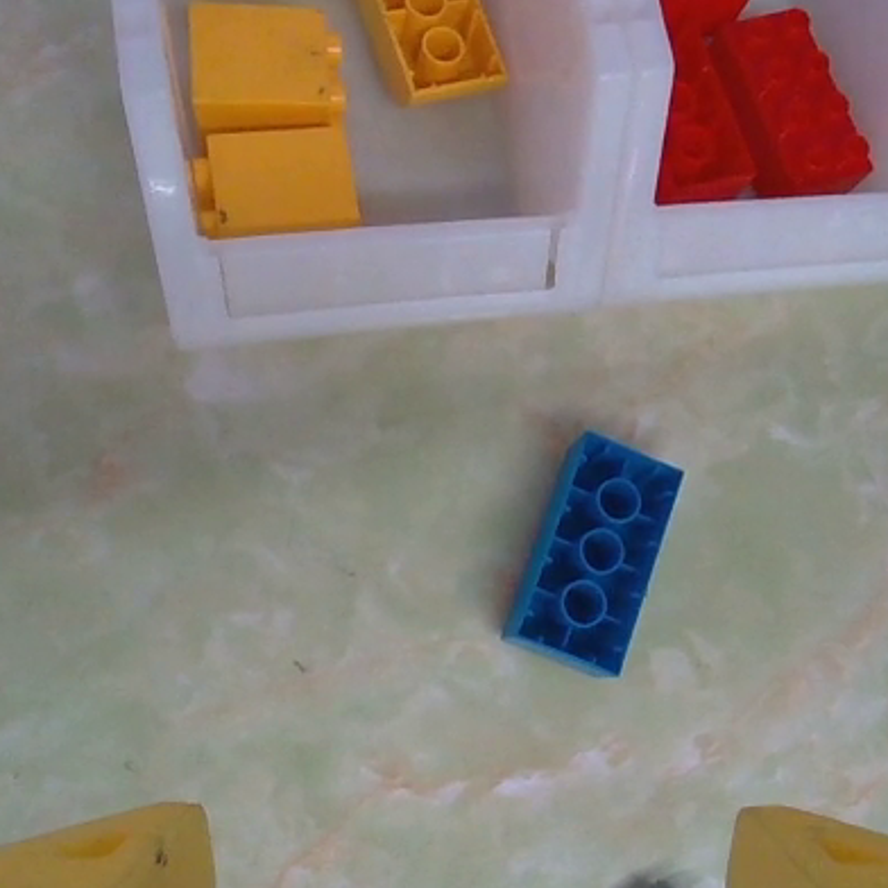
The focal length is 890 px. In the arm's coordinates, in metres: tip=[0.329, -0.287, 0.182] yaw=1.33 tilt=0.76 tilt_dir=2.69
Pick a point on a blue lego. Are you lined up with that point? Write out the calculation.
Blue lego: at (599, 544)
Spot straight below the gripper: (355, 750)
Gap right in the picture ≈ 0.067 m
Gap up in the picture ≈ 0.059 m
Picture right, in the arm's axes = (cos(yaw), sin(yaw)) = (cos(1.33), sin(1.33)) = (0.238, 0.971)
Picture up, in the arm's axes = (-sin(yaw), cos(yaw)) = (-0.971, 0.238)
Move = gap right × picture right + gap up × picture up = 0.067 × (0.238, 0.971) + 0.059 × (-0.971, 0.238) = (-0.041, 0.079) m
Goal = tip + move = (0.329, -0.287) + (-0.041, 0.079) = (0.288, -0.208) m
Length of the move = √((-0.041)² + 0.079²) = 0.089 m
Lined up (within 0.02 m)? 0.089 ≥ 0.02, so no
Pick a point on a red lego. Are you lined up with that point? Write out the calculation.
Red lego: at (809, 148)
Spot straight below the gripper: (355, 750)
Gap right in the picture ≈ 0.138 m
Gap up in the picture ≈ 0.192 m
Picture right, in the arm's axes = (cos(yaw), sin(yaw)) = (cos(1.33), sin(1.33)) = (0.238, 0.971)
Picture up, in the arm's axes = (-sin(yaw), cos(yaw)) = (-0.971, 0.238)
Move = gap right × picture right + gap up × picture up = 0.138 × (0.238, 0.971) + 0.192 × (-0.971, 0.238) = (-0.154, 0.180) m
Goal = tip + move = (0.329, -0.287) + (-0.154, 0.180) = (0.175, -0.107) m
Length of the move = √((-0.154)² + 0.180²) = 0.237 m
Lined up (within 0.02 m)? 0.237 ≥ 0.02, so no
